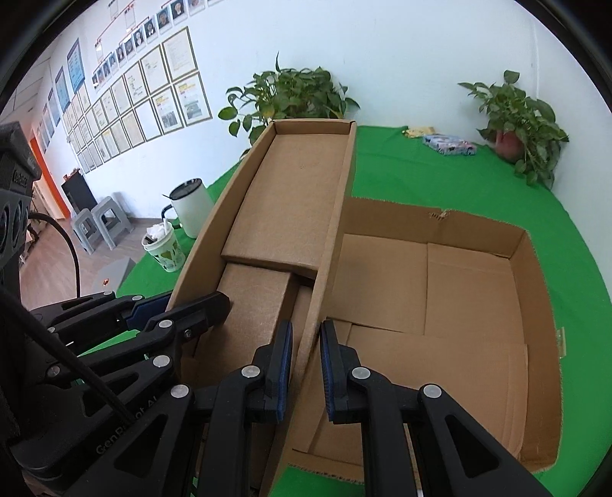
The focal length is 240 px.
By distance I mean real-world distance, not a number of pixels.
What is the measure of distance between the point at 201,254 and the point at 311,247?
77 mm

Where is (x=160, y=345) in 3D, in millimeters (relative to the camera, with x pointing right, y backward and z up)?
(-65, -84, -37)

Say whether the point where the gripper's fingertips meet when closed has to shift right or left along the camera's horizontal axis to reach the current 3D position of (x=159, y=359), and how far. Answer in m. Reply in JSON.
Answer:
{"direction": "left", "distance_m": 0.058}

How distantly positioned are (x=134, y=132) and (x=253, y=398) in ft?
8.148

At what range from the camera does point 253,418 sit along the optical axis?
0.209 feet

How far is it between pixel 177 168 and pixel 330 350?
2123 millimetres

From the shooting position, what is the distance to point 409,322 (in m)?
0.314

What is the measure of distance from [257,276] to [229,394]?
4.01 inches

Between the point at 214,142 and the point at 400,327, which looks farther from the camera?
the point at 214,142

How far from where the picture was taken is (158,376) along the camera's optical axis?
0.064 metres

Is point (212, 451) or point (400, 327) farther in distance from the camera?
point (400, 327)

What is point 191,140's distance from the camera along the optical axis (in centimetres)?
145.0

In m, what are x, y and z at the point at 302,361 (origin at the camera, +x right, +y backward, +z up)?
(-0.002, -0.102, -0.046)

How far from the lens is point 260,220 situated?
17.4cm

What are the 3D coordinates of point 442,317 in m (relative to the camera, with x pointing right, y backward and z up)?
(0.208, -0.308, -0.086)

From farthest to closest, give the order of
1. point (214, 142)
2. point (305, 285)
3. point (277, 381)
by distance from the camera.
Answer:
point (214, 142) → point (305, 285) → point (277, 381)

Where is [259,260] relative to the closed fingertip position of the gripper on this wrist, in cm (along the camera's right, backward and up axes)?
(-3.3, -2.9, 3.7)

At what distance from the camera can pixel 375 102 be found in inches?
36.94

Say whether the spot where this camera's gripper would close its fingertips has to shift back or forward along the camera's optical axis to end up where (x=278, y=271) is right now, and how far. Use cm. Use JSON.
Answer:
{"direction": "forward", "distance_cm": 2.9}

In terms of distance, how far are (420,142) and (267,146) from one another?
946 mm

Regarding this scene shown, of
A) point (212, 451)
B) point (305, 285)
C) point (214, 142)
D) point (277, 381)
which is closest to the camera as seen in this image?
point (212, 451)

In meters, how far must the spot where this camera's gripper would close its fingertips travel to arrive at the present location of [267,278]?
0.047

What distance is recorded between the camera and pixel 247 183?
7.56 inches

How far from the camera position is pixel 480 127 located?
780mm

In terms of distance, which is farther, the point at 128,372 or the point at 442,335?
the point at 442,335

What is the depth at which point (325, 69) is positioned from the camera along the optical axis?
0.883 metres

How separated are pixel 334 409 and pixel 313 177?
0.168m
